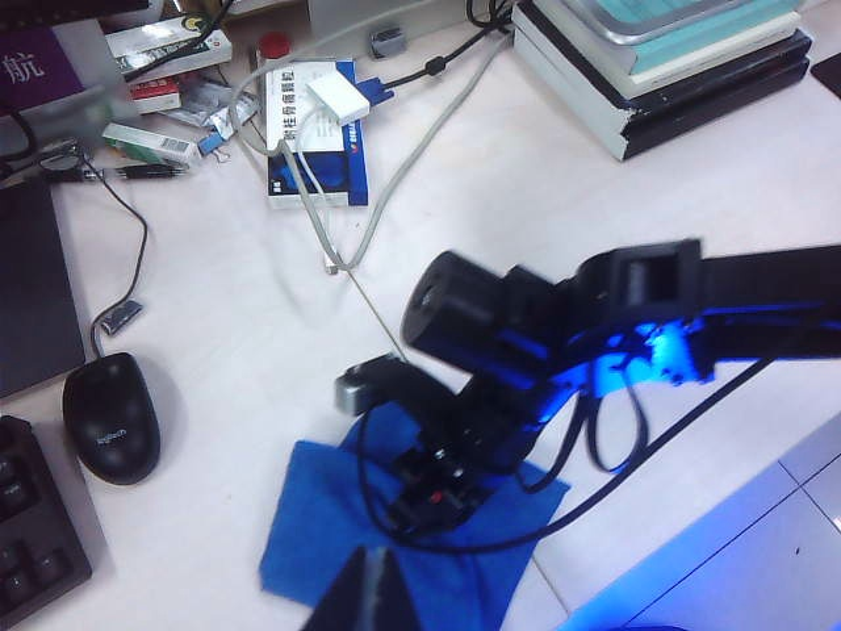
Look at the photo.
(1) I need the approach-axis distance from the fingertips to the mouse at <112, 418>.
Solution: 11.6 inches
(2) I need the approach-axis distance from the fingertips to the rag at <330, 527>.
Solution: 9.6 inches
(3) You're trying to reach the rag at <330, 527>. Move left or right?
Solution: Left
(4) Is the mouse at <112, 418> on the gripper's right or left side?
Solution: Left
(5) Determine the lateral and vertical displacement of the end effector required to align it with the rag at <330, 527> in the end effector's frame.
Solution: 2.7 inches to the left, 10.5 inches down
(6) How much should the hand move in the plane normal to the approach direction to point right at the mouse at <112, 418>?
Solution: 9.3 inches to the left, 8.2 inches down
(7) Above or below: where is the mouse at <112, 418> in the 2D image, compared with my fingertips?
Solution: Above
